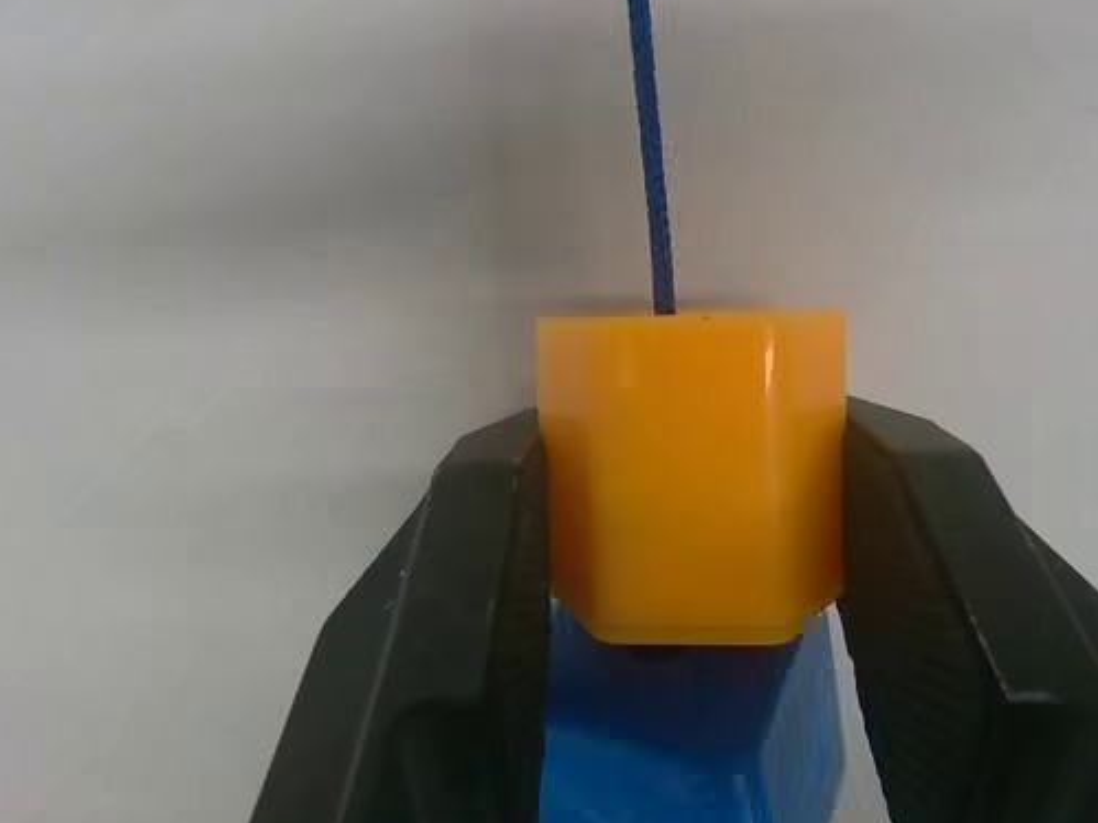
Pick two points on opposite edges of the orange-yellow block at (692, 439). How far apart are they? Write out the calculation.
True span: about 3.2 cm
Edge pixels: (692, 313), (692, 645)
Span in the image = 645 - 313 = 332 px
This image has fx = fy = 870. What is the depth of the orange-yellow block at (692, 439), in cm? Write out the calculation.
Depth = focal length * true span / span in the image = 870 * 3.2 / 332 = 8.4 cm
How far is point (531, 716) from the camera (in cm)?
7.4
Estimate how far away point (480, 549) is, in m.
0.07
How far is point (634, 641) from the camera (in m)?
0.09
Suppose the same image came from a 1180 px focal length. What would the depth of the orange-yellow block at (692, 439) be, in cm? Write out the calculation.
Depth = focal length * true span / span in the image = 1180 * 3.2 / 332 = 11.4 cm
